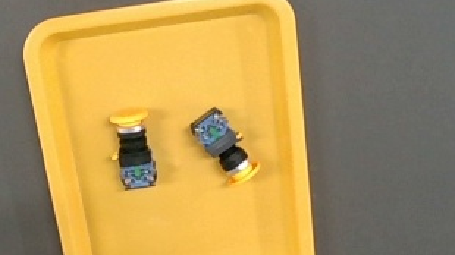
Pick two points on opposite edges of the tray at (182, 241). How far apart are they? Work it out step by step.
Physical size ≈ 26.7 cm
Edge pixels: (47, 177), (306, 140)
Size in the image = √((306 − 47)² + (177 − 140)²) = 262 px
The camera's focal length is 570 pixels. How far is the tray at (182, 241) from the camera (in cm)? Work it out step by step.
Distance = focal length × physical size ÷ size in the image = 570 × 26.7 ÷ 262 = 58.1 cm
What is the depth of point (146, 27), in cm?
56.6
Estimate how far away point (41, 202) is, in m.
0.624
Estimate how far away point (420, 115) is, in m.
0.595
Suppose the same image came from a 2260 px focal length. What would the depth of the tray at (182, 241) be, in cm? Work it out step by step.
Distance = focal length × physical size ÷ size in the image = 2260 × 26.7 ÷ 262 = 230.3 cm
